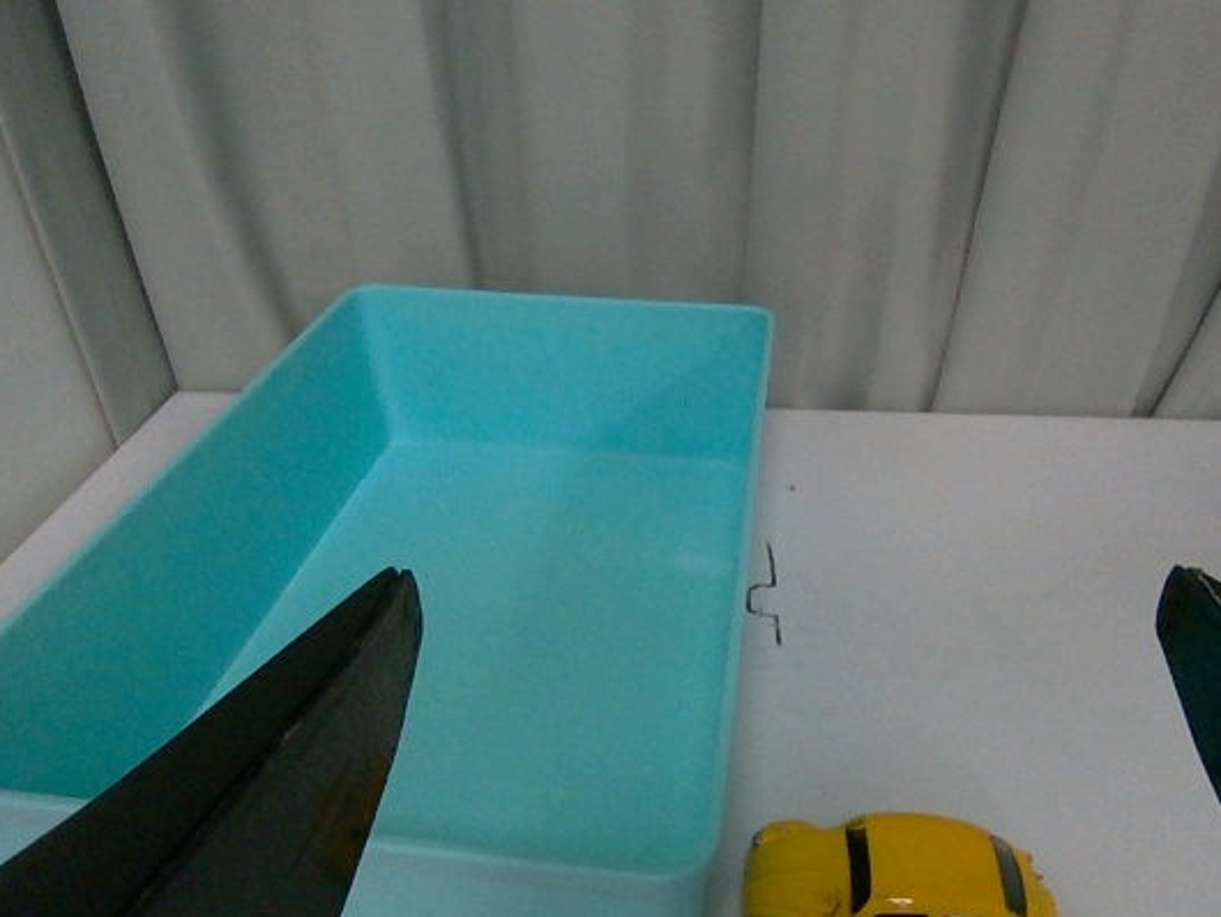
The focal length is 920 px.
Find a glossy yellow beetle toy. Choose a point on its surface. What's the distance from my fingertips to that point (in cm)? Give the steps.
Where the fingertips would meet: at (773, 575), depth ≈ 10.2 cm
Glossy yellow beetle toy: at (897, 869), depth ≈ 29.8 cm
Ahead = object depth − fingertip depth = 29.8 − 10.2 = 19.6 cm
Right of the fingertips ≈ 5.8 cm
Down from the fingertips ≈ 13.8 cm
Straight-line distance = √(ahead² + right² + down²) = √(19.6² + 5.8² + 13.8²) = 24.7 cm
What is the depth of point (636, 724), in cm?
38.9
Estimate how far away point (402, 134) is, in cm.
49.6
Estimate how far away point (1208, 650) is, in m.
0.09
